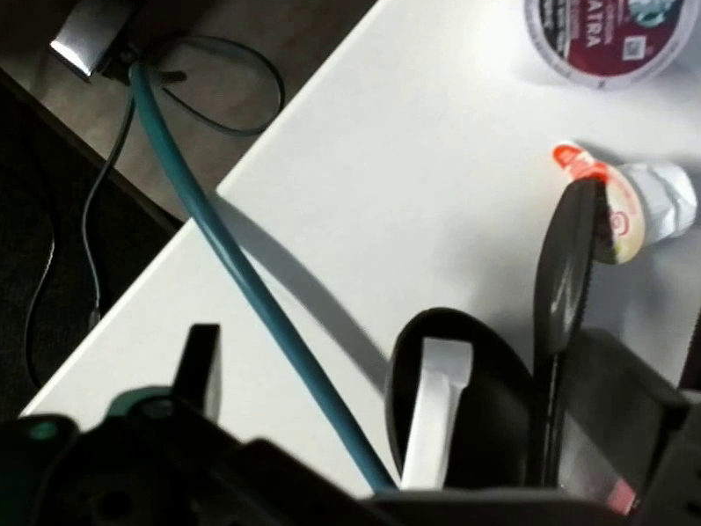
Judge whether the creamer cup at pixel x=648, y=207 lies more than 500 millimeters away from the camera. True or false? false
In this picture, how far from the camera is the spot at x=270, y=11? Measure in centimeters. Roughly 102.8 centimeters.
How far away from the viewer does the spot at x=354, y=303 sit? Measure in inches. Its depth is about 9.5 inches.
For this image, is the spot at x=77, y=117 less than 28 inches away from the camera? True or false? false
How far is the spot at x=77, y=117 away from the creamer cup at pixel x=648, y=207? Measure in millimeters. About 992 millimeters, straight-line.
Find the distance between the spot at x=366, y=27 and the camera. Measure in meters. About 0.226 meters.
